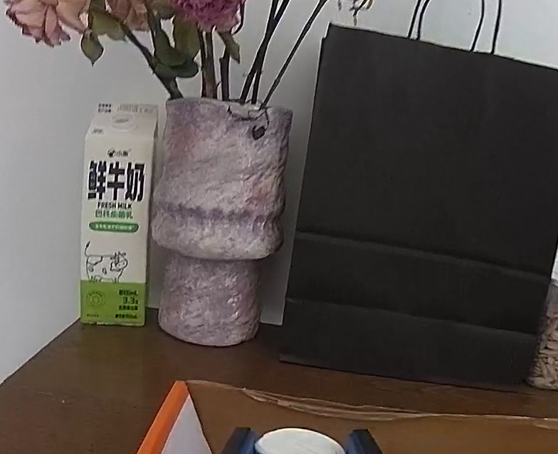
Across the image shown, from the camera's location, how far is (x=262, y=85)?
568 millimetres

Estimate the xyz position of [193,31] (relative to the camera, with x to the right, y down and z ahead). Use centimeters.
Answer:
(-8.2, -18.9, 48.4)

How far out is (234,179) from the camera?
1.599 feet

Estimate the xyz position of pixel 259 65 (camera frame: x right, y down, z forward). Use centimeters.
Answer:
(-1.8, -14.6, 46.5)

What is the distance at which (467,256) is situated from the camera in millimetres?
482

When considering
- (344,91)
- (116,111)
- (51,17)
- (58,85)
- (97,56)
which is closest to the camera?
(51,17)

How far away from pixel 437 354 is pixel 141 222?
328 mm

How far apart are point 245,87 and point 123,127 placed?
137mm

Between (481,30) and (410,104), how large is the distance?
0.551ft

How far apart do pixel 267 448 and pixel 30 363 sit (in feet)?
1.274

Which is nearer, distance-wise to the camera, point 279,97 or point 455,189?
point 455,189

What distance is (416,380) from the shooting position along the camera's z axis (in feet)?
1.649

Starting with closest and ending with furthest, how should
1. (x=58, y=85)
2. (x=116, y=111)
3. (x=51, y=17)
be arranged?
(x=51, y=17)
(x=116, y=111)
(x=58, y=85)

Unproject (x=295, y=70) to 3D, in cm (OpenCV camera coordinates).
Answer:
(1.7, -17.3, 57.0)

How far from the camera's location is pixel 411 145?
0.481 m

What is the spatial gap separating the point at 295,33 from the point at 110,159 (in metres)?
0.238

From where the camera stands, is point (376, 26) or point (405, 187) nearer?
point (405, 187)

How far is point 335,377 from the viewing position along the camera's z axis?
495 mm

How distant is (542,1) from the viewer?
53.2 centimetres

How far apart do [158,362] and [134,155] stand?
0.680 feet

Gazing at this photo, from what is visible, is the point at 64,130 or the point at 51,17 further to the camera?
the point at 64,130

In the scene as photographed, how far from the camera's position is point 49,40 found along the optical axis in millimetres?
391

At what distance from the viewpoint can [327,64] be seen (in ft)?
1.577
